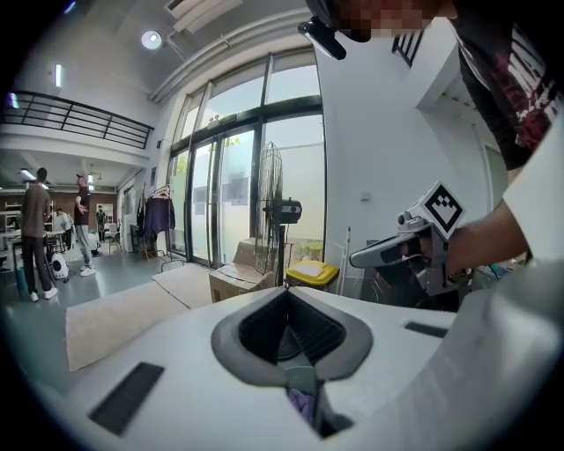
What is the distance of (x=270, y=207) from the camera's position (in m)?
0.752

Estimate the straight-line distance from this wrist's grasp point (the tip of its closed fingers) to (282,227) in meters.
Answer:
0.718

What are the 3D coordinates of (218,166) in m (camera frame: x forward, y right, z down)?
(1.990, -1.080, -0.934)

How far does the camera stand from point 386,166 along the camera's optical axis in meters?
1.055

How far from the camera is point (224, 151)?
6.589 ft

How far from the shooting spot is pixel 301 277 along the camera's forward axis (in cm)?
99.9

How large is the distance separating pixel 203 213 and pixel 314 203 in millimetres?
1901

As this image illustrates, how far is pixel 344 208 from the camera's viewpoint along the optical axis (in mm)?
1211

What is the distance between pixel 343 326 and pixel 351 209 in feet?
4.296

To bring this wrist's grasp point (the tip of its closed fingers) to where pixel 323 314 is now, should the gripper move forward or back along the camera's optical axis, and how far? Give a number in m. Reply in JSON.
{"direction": "back", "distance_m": 0.050}

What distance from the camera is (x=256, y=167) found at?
1.774 m

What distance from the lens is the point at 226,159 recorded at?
1.994 meters

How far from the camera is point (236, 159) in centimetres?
192.6

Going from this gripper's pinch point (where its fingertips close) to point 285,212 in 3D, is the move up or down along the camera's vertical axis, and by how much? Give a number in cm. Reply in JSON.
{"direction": "up", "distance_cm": 10.6}

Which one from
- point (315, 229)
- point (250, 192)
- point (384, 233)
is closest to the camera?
point (384, 233)

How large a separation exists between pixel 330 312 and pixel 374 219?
53.41 inches

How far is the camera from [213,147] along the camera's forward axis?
2.030 metres

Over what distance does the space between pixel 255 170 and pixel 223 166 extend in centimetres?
67.0

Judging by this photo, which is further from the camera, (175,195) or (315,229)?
(175,195)

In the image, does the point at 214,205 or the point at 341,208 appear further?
the point at 214,205

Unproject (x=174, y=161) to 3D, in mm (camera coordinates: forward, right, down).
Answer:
(2519, -2636, -1466)

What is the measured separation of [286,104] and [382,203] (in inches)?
72.82

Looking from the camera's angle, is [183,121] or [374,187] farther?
[183,121]

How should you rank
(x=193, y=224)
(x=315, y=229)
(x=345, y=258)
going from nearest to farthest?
(x=345, y=258) → (x=315, y=229) → (x=193, y=224)

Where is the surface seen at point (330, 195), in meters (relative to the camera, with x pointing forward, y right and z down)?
(1.244, 0.450, -0.263)

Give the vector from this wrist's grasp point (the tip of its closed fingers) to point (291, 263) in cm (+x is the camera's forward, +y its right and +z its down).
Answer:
(142.0, 7.9, 44.3)

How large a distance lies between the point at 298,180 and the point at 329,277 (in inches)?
46.88
